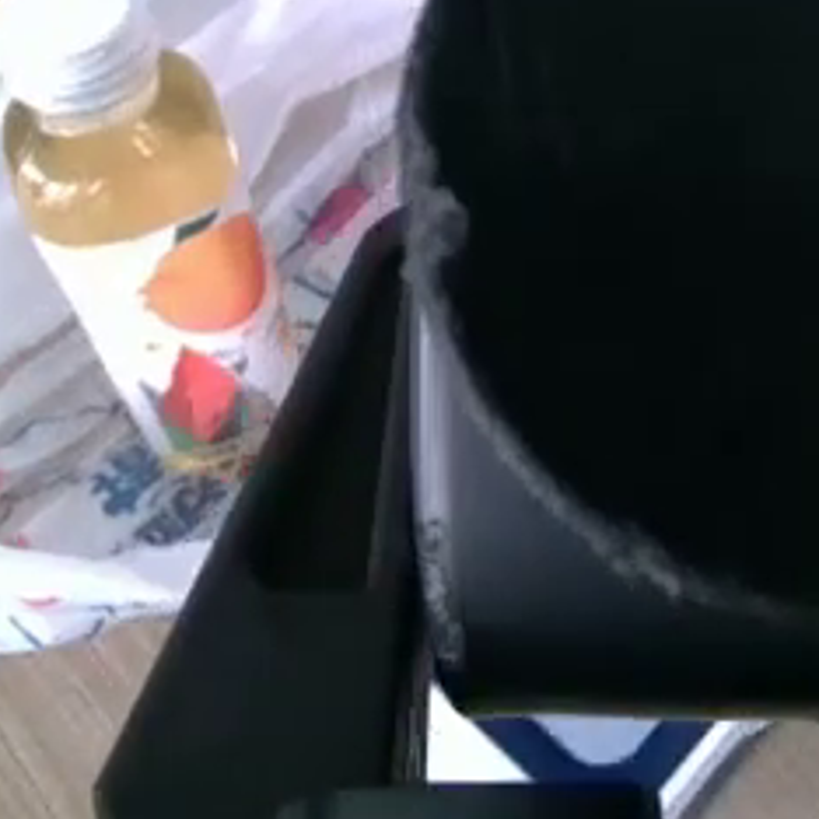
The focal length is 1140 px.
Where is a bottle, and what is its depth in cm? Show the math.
Pixel: (117, 180)
Opposite edges: (40, 249), (239, 182)
Size in the image = sqrt((239 - 40)^2 + (249 - 182)^2) = 210 px
True size: about 5.8 cm
Distance from the camera = focal length * true size / size in the image = 1140 * 5.8 / 210 = 31.5 cm
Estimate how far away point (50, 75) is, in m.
0.29
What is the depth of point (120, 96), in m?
0.30
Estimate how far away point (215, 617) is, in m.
0.08
